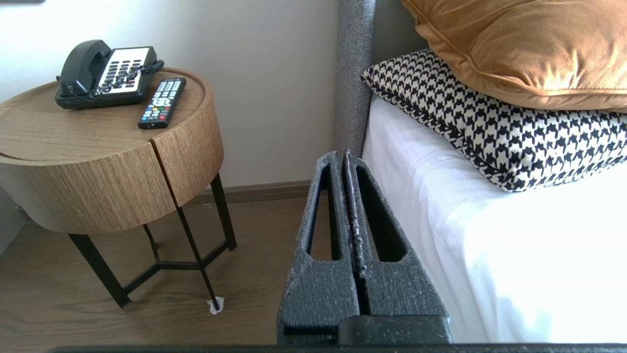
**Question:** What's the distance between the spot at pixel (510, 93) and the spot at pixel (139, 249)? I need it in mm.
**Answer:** 1129

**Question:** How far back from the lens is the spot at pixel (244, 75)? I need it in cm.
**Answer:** 93.0

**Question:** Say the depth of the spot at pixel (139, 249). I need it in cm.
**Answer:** 105.9

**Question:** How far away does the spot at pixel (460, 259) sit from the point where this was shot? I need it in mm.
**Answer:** 396

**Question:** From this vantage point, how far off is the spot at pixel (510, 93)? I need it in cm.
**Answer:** 35.6

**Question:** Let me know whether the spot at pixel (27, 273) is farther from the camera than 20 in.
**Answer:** Yes

